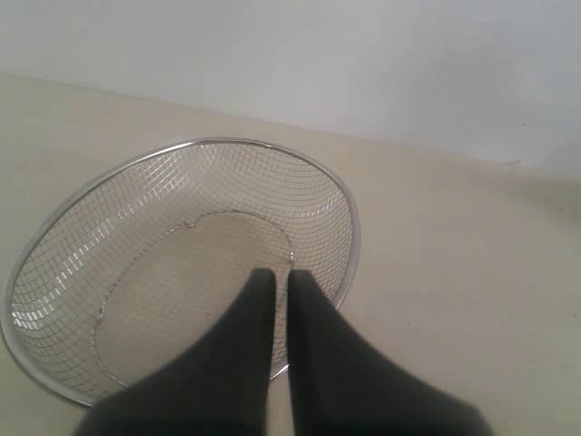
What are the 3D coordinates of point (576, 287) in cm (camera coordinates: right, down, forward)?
(28.8, 9.0, 45.2)

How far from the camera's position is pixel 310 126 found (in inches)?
26.39

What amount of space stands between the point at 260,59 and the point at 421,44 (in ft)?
0.708

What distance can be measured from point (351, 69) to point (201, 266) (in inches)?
14.20

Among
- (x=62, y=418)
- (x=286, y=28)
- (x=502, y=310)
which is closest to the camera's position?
(x=62, y=418)

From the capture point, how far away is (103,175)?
44.7 cm

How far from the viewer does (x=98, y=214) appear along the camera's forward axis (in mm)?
427

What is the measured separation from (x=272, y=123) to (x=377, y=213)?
24.5 centimetres

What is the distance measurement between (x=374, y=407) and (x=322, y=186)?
14.98 inches

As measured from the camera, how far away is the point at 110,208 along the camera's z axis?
17.22 inches

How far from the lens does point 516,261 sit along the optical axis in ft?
1.555

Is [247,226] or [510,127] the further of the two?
[510,127]

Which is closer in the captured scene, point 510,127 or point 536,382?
point 536,382

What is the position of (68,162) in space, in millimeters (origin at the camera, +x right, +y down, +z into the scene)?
(-248, -40, 507)

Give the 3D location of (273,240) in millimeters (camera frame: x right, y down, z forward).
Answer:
(-15, 42, 438)

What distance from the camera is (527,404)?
0.324 metres

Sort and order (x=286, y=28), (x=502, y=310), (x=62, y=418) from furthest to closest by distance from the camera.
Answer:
(x=286, y=28) → (x=502, y=310) → (x=62, y=418)

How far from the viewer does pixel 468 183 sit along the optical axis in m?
0.612

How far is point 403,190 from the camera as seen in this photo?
1.850ft

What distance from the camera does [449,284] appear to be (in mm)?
422

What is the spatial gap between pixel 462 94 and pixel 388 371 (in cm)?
62.6

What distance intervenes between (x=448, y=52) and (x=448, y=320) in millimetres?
372
